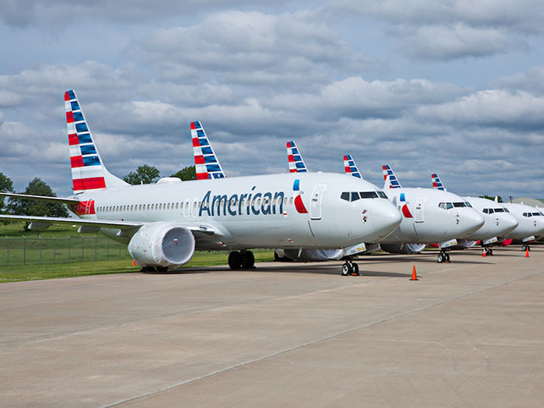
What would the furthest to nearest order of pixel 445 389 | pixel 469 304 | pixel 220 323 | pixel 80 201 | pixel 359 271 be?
1. pixel 80 201
2. pixel 359 271
3. pixel 469 304
4. pixel 220 323
5. pixel 445 389

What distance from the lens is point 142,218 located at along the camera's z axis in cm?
3327

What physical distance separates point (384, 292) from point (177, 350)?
9.61 meters

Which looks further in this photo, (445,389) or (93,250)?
(93,250)

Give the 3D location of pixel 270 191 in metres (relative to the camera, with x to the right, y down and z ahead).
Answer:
(-0.06, -0.47, 26.67)

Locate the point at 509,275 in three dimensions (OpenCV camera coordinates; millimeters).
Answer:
(8487, 2553, 24610)

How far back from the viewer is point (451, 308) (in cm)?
1434

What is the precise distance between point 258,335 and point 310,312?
3.12 meters

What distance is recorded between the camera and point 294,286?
20.2 metres

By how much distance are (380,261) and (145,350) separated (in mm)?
27373

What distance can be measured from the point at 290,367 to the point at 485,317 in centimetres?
598

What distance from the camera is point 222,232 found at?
2855cm

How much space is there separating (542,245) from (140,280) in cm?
5329

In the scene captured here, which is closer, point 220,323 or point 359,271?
point 220,323

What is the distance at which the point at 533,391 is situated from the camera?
7.03 m

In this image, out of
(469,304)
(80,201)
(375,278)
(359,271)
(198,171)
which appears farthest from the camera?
(198,171)

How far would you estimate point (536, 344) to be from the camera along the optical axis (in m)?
9.91

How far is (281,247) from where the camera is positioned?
27311 mm

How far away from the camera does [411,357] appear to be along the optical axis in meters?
8.85

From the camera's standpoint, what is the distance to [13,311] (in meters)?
14.4

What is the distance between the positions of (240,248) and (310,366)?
2111 centimetres

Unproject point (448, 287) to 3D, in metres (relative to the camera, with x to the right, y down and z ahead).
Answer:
(5.06, 2.39, 19.74)

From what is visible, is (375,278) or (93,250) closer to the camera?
(375,278)
